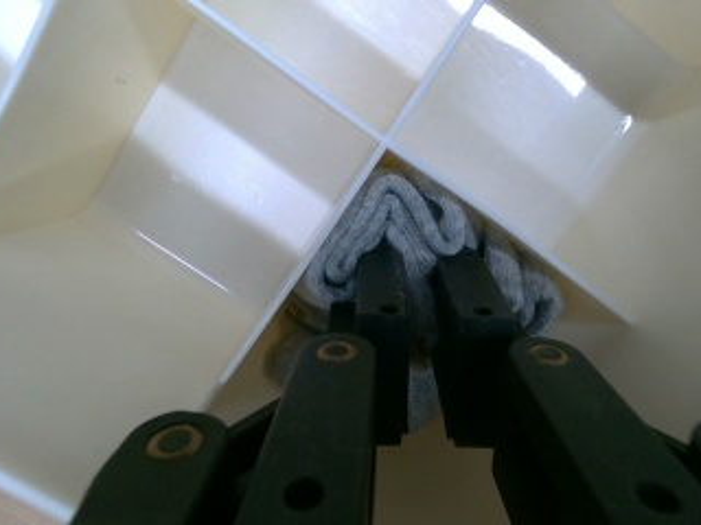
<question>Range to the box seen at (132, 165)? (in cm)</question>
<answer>13.1</answer>
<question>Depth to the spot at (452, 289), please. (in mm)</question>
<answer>82</answer>
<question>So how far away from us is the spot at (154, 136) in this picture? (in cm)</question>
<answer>12.9</answer>
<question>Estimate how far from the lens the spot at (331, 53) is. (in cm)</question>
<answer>12.2</answer>
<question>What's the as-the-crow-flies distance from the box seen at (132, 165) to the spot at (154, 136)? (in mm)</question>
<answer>10</answer>
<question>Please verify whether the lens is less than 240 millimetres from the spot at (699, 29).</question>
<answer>yes</answer>
